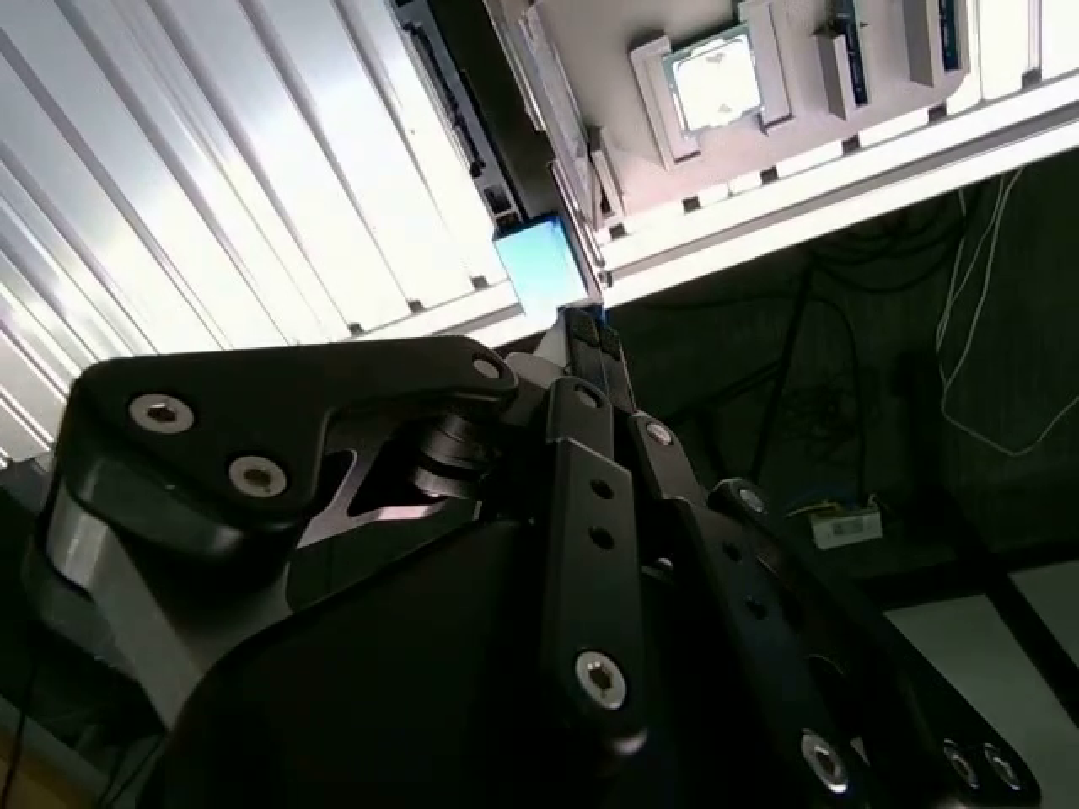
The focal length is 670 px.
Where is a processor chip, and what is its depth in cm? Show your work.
Pixel: (710, 75)
Opposite edges: (703, 41), (727, 124)
Size in pixels = √((727 - 703)² + (124 - 41)²) = 86 px
Actual size ≈ 3.6 cm
Distance = focal length · actual size / size in pixels = 670 · 3.6 / 86 = 28.0 cm
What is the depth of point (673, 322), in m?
1.281
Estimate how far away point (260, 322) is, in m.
0.386
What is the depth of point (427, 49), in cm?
16.7
